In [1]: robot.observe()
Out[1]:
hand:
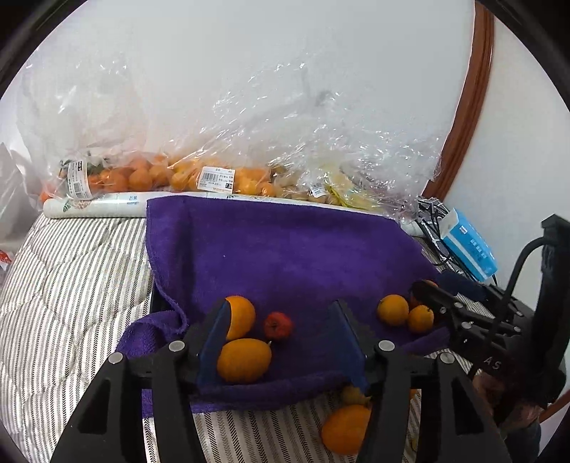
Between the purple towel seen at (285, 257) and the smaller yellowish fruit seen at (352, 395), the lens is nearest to the smaller yellowish fruit.
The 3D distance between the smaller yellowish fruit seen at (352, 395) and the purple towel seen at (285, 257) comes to 16 cm.
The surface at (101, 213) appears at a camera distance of 21 cm.
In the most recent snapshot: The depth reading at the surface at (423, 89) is 35 cm.
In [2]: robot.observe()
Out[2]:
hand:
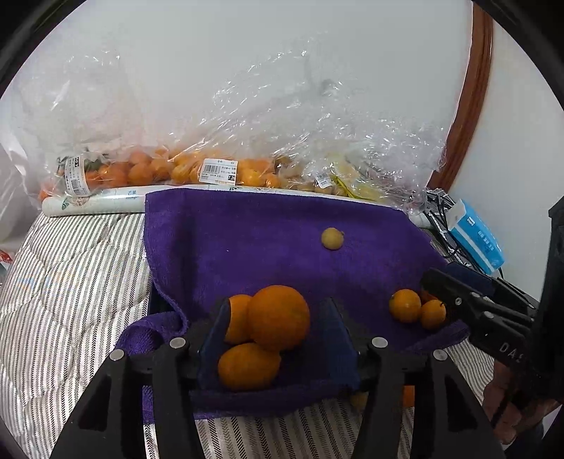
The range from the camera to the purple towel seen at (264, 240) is 24 cm.
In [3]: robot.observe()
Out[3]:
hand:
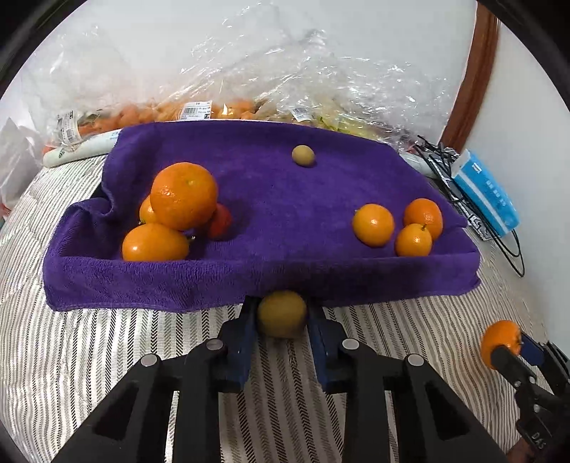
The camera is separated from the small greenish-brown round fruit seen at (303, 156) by 22 cm.
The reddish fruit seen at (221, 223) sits 14 cm from the camera.
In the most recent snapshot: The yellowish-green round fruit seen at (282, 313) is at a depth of 10 cm.
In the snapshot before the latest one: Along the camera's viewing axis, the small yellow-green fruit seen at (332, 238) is 25 cm out.
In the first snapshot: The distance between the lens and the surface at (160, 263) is 16 cm.
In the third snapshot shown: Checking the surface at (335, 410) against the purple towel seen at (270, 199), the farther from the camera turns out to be the purple towel seen at (270, 199).
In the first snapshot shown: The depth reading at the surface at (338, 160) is 35 cm.
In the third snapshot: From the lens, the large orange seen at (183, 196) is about 11 cm away.
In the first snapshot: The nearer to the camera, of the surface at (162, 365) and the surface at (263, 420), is the surface at (162, 365).
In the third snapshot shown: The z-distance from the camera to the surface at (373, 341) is 12 cm.
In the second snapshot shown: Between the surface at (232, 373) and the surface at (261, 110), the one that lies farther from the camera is the surface at (261, 110).
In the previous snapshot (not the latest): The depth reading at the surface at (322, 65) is 29 cm.
